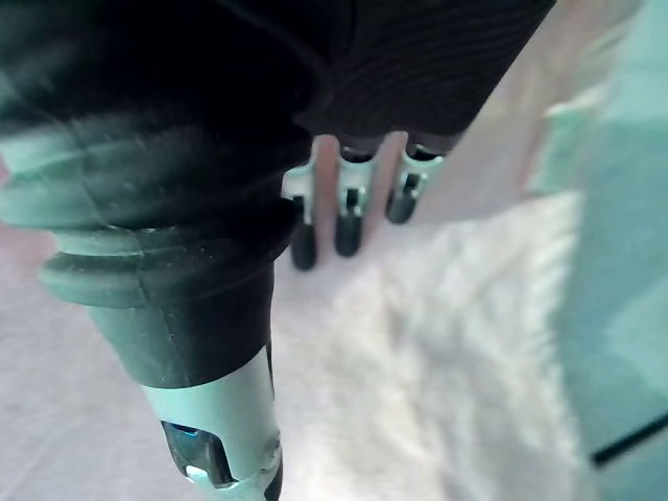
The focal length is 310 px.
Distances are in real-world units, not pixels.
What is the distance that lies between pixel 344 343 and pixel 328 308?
0.024m

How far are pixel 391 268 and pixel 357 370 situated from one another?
0.212ft

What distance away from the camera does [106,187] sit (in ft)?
0.142

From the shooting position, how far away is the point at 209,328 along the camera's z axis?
2.35 inches

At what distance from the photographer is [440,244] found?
0.193 meters

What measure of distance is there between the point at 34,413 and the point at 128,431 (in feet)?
0.169

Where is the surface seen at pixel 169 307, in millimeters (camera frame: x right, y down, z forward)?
(-27, 8, 55)

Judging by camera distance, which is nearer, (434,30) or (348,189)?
(434,30)

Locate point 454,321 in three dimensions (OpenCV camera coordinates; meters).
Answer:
(0.080, 0.036, 0.194)

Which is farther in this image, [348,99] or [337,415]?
[337,415]

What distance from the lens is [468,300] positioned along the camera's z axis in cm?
19.5

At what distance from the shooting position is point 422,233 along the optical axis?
191 mm

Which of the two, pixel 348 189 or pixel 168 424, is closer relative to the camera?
pixel 168 424

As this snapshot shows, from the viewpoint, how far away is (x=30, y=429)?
6.74 inches

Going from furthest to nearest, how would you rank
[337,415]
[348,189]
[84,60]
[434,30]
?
[337,415] > [348,189] > [434,30] > [84,60]

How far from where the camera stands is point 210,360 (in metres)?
0.063

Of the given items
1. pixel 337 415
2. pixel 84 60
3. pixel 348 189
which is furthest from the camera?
pixel 337 415

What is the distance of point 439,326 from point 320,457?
107 millimetres

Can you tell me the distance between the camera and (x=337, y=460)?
0.622ft

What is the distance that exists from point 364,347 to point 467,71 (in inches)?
6.06

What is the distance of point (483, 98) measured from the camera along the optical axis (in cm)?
7.5

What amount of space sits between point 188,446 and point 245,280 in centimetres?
4.4

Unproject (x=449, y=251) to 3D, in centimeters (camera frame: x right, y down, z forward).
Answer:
(7.6, -0.8, 19.3)
